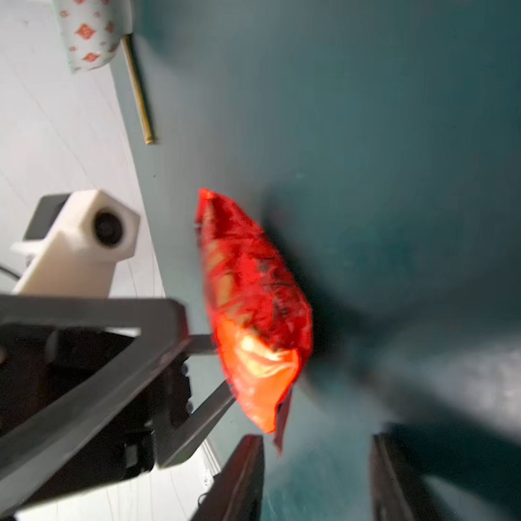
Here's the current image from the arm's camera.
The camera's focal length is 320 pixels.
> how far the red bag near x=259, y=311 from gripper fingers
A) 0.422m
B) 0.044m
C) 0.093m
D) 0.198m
B)
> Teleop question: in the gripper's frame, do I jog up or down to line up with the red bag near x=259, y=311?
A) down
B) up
B)
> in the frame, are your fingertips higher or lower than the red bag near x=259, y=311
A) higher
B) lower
B)
